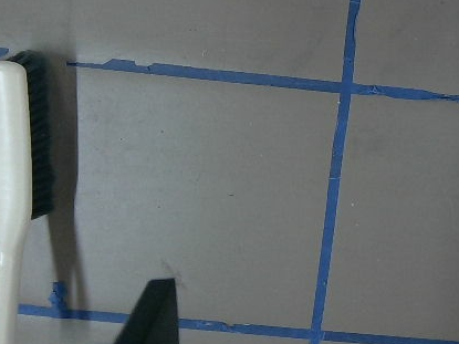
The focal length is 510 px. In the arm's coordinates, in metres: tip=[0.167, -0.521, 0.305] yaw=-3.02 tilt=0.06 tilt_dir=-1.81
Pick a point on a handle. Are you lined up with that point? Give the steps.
Handle: at (2, 82)
Spot straight below the gripper: (298, 145)
Error right in the image: about -0.232 m
Error up in the image: about 0.065 m
Image right, in the arm's axes = (cos(yaw), sin(yaw)) = (cos(-3.02), sin(-3.02)) = (-0.993, -0.121)
Image up, in the arm's axes = (-sin(yaw), cos(yaw)) = (0.121, -0.993)
Move = error right * image right + error up * image up = -0.232 * (-0.993, -0.121) + 0.065 * (0.121, -0.993) = (0.238, -0.036) m
Goal = tip + move = (0.167, -0.521) + (0.238, -0.036) = (0.405, -0.557) m
Distance to move = sqrt(0.238^2 + (-0.036)^2) = 0.241 m
Lined up (within 0.02 m)? 0.241 >= 0.02, so no
